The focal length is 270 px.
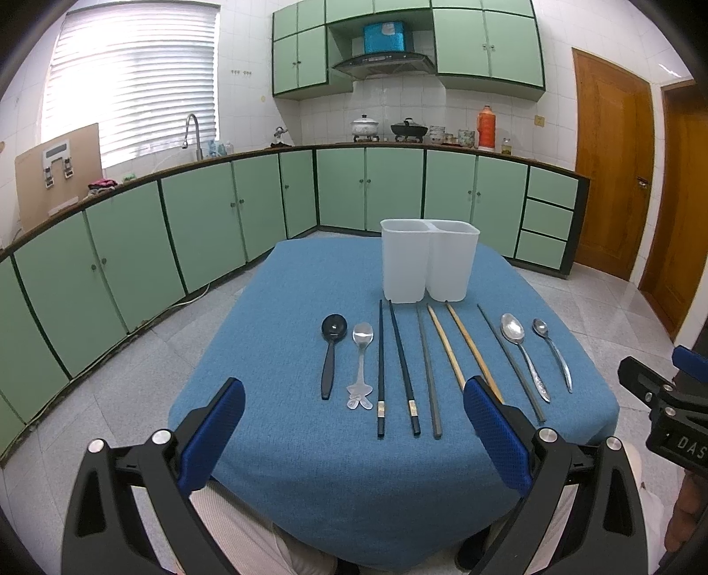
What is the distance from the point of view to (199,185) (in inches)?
48.00

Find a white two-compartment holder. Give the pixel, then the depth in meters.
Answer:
(428, 261), 0.398 meters

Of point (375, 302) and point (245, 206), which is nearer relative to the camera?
point (375, 302)

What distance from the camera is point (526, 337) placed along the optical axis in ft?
1.14

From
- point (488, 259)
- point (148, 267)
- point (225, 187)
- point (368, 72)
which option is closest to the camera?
point (488, 259)

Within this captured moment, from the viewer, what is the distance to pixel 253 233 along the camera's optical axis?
1689 millimetres

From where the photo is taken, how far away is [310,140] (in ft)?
8.18

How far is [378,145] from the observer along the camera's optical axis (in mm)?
1754

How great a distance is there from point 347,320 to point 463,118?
225.0cm

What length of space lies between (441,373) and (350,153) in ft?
6.57

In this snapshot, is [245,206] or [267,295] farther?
[245,206]

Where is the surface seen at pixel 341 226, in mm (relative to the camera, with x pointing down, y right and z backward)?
(-632, -102, -2271)

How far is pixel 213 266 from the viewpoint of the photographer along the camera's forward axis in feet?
4.84

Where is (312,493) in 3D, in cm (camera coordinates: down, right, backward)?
(17.4, -3.7, -19.6)

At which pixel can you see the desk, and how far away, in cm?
(309, 486), 19.7 cm

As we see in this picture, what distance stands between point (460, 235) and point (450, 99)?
2181 mm

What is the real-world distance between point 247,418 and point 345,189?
2.09 metres

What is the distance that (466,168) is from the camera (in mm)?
1549

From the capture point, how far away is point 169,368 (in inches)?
37.57
